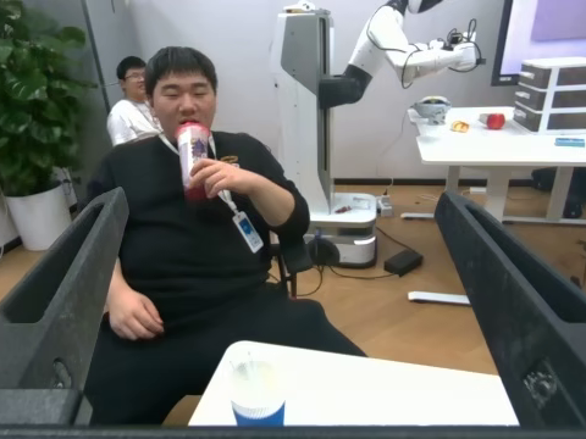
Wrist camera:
[request] Find the depth of point x=390, y=46. In meters, please. Reply in plain English.
[reply] The depth is 1.61 meters.
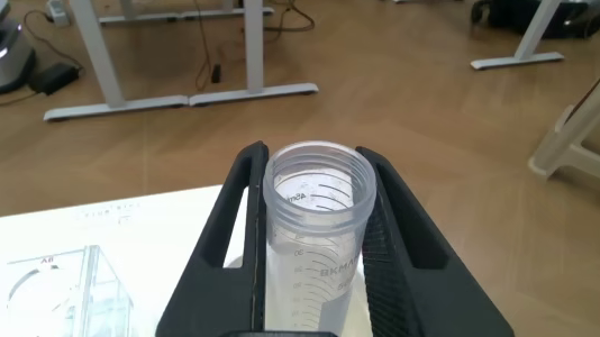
[request] Find the depth of point x=512, y=193. In meters, please. Reply in plain English.
[reply] The depth is 1.33 meters.
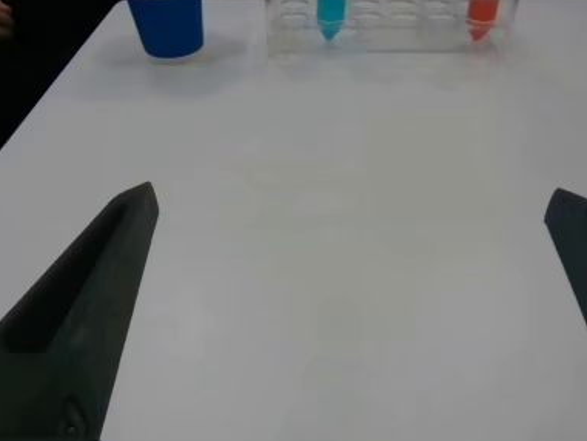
[request] Find the depth of point x=176, y=90. In meters, please. Reply in plain English.
[reply] The depth is 0.45 meters.
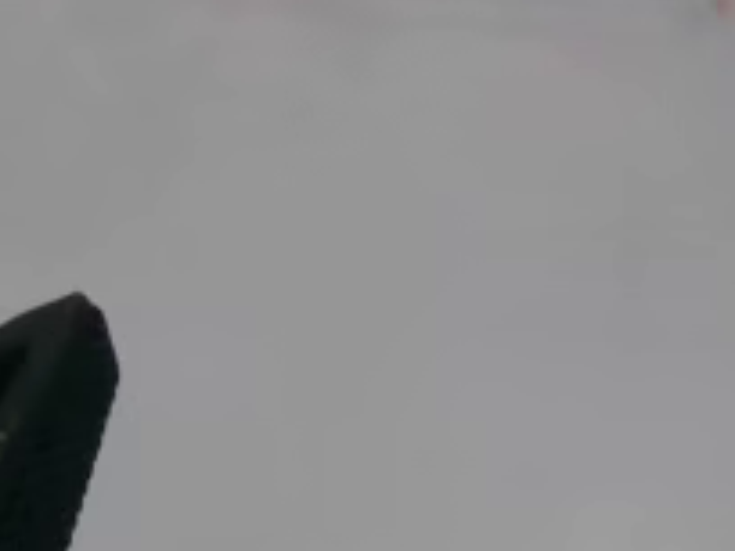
[request] Find the depth of point x=23, y=297. In meters, please. Reply in plain English.
[reply] The depth is 0.34 meters.
